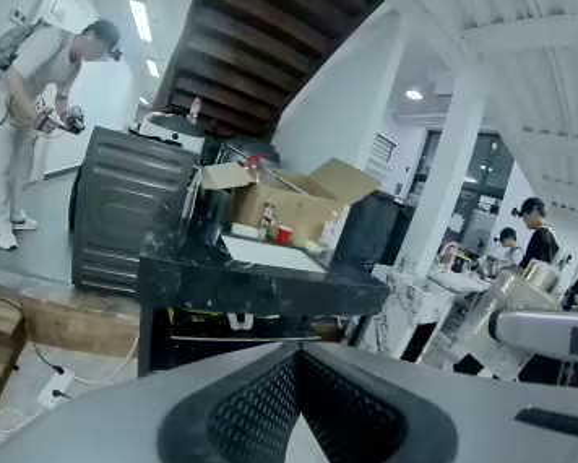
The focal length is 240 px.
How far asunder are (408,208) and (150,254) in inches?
85.09

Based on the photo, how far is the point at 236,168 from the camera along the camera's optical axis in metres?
1.417

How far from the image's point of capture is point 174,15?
8.187 feet

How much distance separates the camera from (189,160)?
1142 millimetres

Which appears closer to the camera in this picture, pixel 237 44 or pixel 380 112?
pixel 380 112

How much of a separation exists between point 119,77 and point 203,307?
190.42 inches

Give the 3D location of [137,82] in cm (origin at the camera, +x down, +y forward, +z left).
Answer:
(-315.7, 433.1, 332.0)

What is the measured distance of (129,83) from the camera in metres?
3.943

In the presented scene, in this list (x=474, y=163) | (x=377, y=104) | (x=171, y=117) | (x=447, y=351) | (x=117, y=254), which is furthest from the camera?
(x=474, y=163)

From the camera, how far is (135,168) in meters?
1.052

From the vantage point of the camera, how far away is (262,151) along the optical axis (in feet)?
7.119

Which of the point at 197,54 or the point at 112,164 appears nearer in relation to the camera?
the point at 112,164

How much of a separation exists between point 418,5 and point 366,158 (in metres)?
1.228

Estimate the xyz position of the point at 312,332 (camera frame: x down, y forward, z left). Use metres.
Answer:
(0.631, 1.470, -0.141)

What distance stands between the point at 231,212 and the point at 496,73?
9.486 feet

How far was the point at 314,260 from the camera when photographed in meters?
1.150

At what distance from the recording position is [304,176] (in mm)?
1854

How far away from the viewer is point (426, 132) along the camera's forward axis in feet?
17.804

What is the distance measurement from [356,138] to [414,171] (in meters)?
4.966

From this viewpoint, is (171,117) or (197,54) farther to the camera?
(197,54)

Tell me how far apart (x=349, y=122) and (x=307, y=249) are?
3.683ft

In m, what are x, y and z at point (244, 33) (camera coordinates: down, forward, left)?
(-1.791, 1.834, 0.435)

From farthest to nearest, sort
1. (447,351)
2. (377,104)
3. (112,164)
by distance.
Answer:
(447,351) → (377,104) → (112,164)
